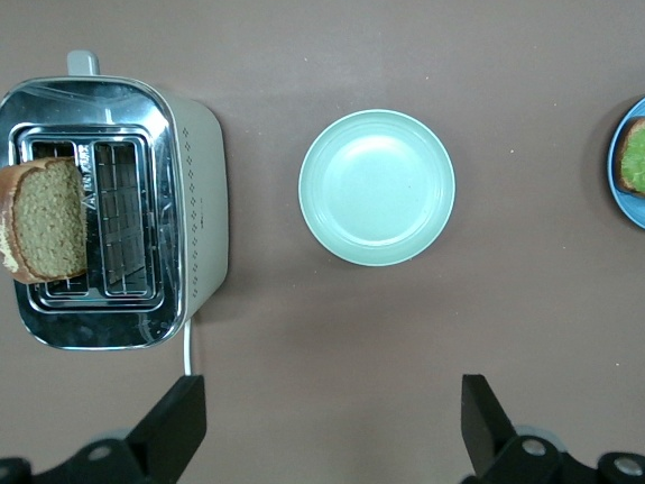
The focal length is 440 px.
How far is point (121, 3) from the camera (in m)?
0.528
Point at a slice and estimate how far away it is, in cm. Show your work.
Location: (43, 234)
Opposite edges: (37, 160), (45, 281)
Apparent size = √((45 - 37)² + (281 - 160)²) = 121 px
True size ≈ 10.2 cm
Distance = focal length · true size / apparent size = 440 · 10.2 / 121 = 37.1 cm
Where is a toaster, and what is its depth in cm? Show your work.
Location: (146, 147)
Opposite edges: (106, 75), (127, 348)
Apparent size = √((127 - 106)² + (348 - 75)²) = 274 px
True size ≈ 24.7 cm
Distance = focal length · true size / apparent size = 440 · 24.7 / 274 = 39.7 cm
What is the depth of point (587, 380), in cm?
63.4
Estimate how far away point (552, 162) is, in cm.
58.5
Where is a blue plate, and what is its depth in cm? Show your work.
Location: (377, 186)
Opposite edges: (298, 188), (454, 188)
Apparent size = 454 - 298 = 156 px
True size ≈ 19.9 cm
Distance = focal length · true size / apparent size = 440 · 19.9 / 156 = 56.1 cm
